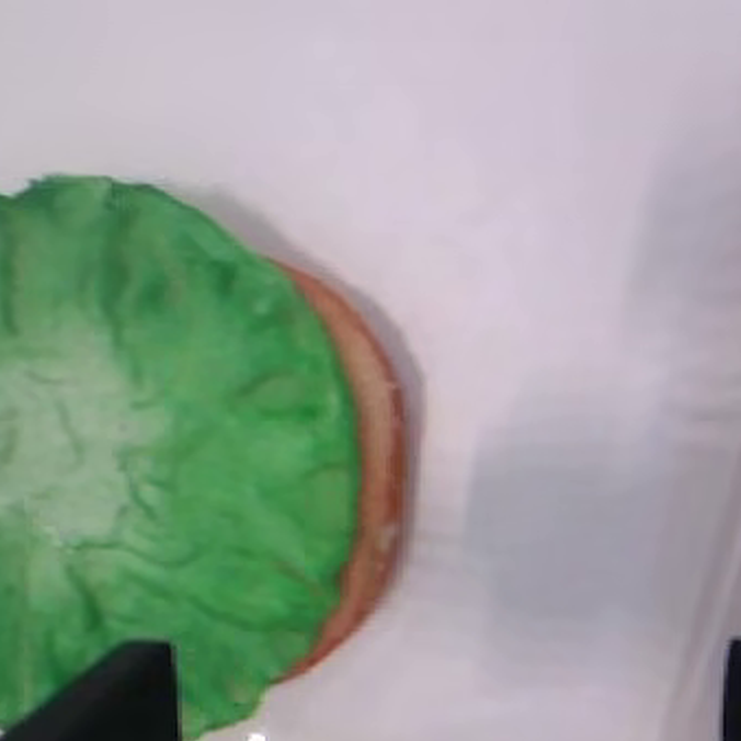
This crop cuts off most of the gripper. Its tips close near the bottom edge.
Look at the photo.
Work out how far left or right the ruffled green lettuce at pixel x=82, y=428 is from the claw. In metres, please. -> Close to 0.075m to the left.
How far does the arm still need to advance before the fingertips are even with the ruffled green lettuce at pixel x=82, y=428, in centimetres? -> I'd say 10.6cm.
